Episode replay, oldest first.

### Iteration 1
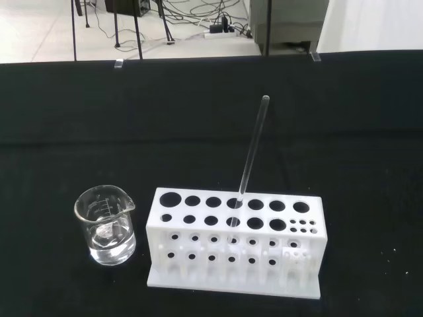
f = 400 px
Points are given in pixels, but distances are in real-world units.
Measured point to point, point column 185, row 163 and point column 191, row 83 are 11.0 in apart.
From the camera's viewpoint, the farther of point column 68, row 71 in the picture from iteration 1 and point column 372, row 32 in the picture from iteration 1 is point column 372, row 32 in the picture from iteration 1.

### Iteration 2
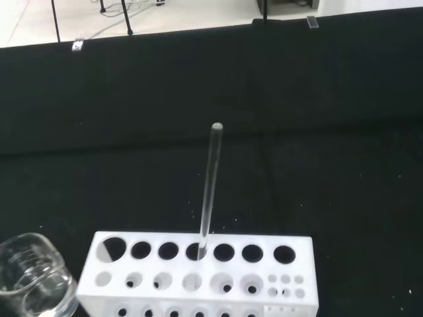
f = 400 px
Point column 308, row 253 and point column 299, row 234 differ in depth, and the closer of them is point column 308, row 253.
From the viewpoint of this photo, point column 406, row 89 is 27.7 in away.
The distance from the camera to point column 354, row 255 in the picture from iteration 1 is 23.1 in.

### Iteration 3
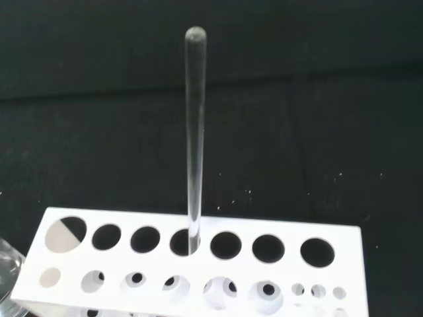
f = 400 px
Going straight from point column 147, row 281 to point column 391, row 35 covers 17.4 in.
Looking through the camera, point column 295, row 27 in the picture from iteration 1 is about 97.0 in away.
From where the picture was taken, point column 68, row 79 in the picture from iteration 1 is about 37.8 in away.
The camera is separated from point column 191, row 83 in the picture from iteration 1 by 37.3 in.
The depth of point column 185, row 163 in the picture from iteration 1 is 29.0 in.
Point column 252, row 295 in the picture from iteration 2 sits 14.8 in from the camera.
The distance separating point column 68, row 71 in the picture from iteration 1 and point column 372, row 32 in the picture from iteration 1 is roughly 36.3 in.
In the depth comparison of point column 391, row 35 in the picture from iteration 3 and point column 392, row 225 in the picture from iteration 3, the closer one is point column 392, row 225 in the picture from iteration 3.
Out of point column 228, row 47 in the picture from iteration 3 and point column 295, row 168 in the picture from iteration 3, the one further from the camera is point column 228, row 47 in the picture from iteration 3.
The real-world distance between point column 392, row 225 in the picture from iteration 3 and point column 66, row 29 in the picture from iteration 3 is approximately 20.1 in.
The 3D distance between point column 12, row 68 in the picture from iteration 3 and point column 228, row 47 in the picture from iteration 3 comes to 11.7 in.
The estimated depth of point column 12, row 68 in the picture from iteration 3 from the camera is 21.9 in.
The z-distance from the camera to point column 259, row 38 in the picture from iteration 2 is 33.0 in.
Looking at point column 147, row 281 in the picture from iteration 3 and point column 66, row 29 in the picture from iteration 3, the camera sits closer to point column 147, row 281 in the picture from iteration 3.
